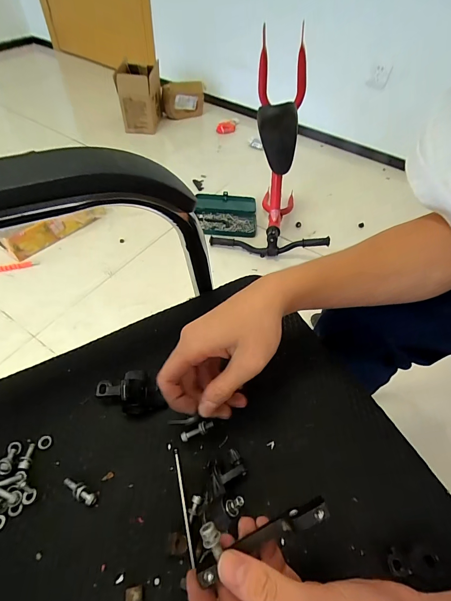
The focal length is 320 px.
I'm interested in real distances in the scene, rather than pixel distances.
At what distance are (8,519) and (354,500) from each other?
0.298 metres

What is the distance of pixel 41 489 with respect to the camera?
0.282 meters

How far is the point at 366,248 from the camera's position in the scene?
0.324 meters

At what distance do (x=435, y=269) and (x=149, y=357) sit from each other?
0.304 m

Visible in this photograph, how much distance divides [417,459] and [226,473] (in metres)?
0.187

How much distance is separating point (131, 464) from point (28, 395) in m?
0.131

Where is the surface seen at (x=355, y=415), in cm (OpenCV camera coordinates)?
(13.5, 12.0, 33.0)

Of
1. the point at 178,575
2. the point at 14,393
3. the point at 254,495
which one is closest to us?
the point at 178,575

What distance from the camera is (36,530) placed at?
10.41 inches

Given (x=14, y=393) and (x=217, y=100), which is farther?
(x=217, y=100)

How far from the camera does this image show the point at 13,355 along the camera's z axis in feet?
2.762

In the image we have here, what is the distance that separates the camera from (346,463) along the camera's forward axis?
0.300 m

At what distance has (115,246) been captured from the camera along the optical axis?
39.85 inches

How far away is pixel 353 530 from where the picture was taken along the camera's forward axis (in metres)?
0.269

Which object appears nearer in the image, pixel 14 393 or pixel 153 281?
pixel 14 393

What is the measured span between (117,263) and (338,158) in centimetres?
115.3

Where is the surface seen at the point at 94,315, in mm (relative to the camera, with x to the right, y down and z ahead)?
(-387, 46, 936)

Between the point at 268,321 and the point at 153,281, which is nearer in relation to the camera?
the point at 268,321

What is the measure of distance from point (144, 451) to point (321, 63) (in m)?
1.299

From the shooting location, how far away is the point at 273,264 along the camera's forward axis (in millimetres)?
1110

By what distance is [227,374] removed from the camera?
255 millimetres

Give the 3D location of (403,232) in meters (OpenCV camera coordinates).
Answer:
(0.183, -0.070, 0.326)

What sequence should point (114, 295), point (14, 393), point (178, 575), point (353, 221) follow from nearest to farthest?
point (178, 575), point (14, 393), point (114, 295), point (353, 221)
